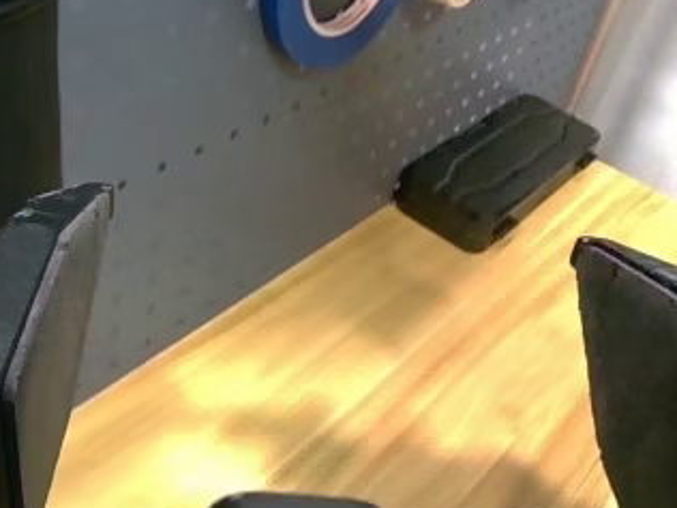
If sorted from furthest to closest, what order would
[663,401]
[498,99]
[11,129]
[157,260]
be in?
[498,99] > [157,260] > [11,129] > [663,401]

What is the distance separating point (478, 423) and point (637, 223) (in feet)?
0.899

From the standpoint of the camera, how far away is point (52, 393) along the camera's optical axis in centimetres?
9.4

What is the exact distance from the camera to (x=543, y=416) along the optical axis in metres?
0.508

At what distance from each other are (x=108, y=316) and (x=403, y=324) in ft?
0.647

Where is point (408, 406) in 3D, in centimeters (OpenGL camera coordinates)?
(3.8, -8.6, -49.5)

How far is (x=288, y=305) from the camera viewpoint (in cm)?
54.0

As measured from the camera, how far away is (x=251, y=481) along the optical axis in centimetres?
43.9

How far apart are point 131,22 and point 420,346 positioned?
283 millimetres

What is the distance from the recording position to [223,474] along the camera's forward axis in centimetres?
44.0

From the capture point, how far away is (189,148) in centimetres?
40.9

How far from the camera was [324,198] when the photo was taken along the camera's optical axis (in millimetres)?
547

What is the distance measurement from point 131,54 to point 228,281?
0.191 meters

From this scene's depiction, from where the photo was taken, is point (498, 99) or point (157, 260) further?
point (498, 99)

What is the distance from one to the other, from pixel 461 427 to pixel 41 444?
1.375 ft

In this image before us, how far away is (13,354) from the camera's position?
0.263ft

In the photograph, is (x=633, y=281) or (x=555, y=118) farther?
(x=555, y=118)

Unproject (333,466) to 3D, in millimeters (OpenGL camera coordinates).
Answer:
(-5, -111, -455)

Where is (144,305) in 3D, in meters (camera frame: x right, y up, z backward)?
(-0.105, -0.027, -0.451)

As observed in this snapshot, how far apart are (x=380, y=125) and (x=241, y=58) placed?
0.168m

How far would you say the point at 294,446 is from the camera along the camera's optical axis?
18.13 inches

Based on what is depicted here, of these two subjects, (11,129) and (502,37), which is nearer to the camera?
(11,129)

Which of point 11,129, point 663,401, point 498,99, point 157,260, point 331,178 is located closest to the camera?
point 663,401
